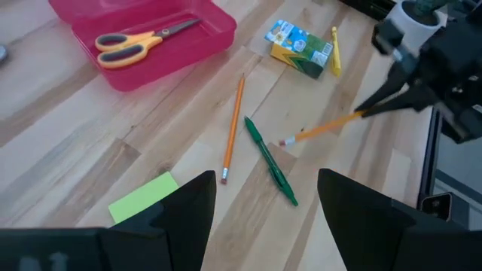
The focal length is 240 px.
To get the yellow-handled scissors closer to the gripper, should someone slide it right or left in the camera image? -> right
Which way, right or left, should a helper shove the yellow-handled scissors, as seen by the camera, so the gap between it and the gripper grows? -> left
